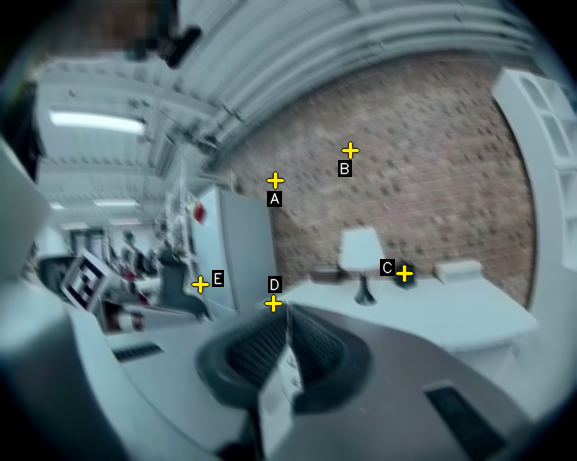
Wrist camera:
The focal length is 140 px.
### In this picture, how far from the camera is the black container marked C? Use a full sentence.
In camera coordinates, the black container marked C has a depth of 62.6 cm.

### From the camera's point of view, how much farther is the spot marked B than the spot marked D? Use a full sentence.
The offset in depth of the spot marked B relative to the spot marked D is 16.5 cm.

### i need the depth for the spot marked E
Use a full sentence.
The photo places the spot marked E at a depth of 113.0 cm.

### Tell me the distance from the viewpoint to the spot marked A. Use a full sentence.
The spot marked A has a depth from the camera of 137.6 cm.

